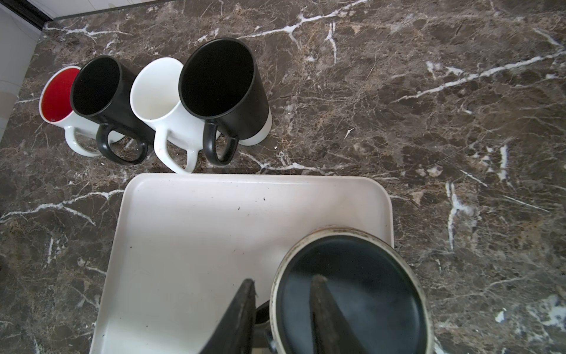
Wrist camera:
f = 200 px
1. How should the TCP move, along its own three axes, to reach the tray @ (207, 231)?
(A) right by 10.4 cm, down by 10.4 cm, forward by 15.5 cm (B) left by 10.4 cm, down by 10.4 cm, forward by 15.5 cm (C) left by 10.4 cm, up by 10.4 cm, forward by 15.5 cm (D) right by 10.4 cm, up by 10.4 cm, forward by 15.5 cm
(B)
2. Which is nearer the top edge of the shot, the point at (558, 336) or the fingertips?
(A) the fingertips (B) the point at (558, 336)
(A)
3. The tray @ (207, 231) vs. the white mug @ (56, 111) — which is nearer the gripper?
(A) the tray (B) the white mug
(A)
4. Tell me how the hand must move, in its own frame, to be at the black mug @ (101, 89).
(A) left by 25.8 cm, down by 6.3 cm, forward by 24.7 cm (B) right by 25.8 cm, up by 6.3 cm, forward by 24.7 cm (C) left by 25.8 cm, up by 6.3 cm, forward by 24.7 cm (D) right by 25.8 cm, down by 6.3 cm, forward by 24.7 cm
(C)
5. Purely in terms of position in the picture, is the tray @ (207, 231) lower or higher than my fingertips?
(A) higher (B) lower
(A)
